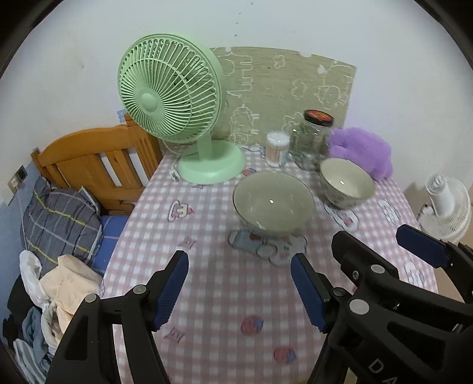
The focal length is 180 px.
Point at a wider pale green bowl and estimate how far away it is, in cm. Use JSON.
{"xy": [273, 203], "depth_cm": 32.2}
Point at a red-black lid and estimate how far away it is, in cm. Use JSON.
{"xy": [314, 116], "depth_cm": 33.1}
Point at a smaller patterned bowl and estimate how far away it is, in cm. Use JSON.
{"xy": [347, 185], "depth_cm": 34.9}
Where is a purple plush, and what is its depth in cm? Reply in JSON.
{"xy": [362, 147], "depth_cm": 37.2}
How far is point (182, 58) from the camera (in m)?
0.169
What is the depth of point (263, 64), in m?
0.329
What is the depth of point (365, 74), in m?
0.286
